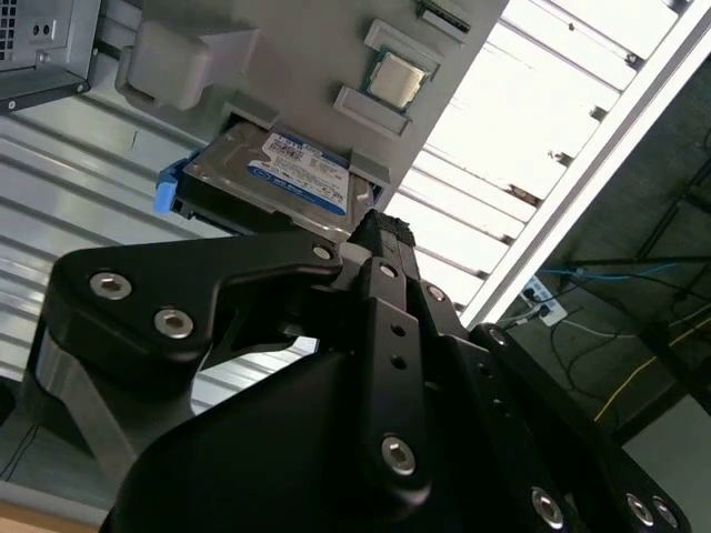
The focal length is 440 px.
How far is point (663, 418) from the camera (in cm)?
155.9
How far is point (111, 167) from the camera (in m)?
0.358
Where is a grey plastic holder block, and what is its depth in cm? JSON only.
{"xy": [353, 104], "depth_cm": 31.6}
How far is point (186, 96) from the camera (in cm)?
19.3
